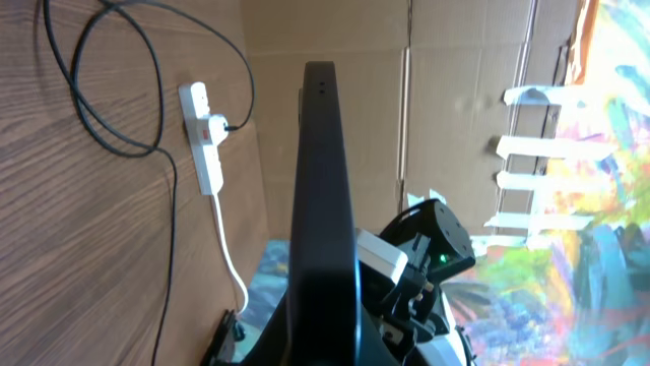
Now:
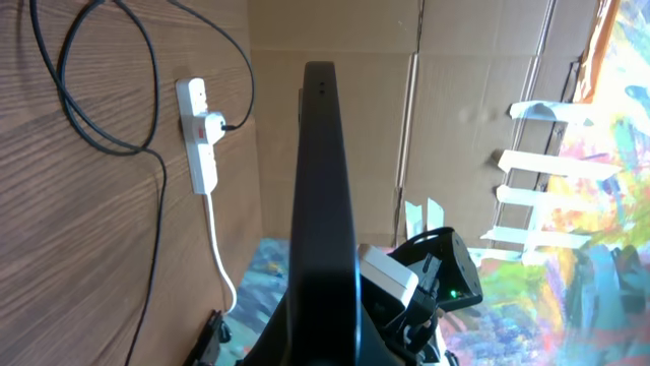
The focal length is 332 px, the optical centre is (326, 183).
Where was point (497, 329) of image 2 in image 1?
[507, 316]
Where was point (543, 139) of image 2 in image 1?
[539, 123]
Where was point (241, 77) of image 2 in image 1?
[239, 82]
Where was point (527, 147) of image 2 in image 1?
[523, 132]
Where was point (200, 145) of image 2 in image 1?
[205, 147]
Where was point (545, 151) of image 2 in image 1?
[542, 135]
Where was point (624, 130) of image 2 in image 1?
[617, 109]
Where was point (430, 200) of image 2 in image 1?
[431, 191]
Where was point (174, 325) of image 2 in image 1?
[190, 323]
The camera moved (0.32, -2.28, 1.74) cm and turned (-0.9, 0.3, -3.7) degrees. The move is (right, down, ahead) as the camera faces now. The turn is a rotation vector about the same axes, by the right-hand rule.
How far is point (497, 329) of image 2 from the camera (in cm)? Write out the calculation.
Same point in image 1: (507, 316)
Lens distortion: small
With the camera's turn undone = (507, 316) rotated by (0.9, -0.3, 3.7) degrees = (495, 321)
Disparity in y = 321 - 329 = -8 px, too small to triangulate
Estimated depth ≈ 118.4 cm
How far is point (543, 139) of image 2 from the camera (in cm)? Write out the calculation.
Same point in image 1: (539, 123)
Lens distortion: small
With the camera's turn undone = (539, 123) rotated by (0.9, -0.3, 3.7) degrees = (541, 132)
Disparity in y = 132 - 139 = -7 px, too small to triangulate
Estimated depth ≈ 91.4 cm
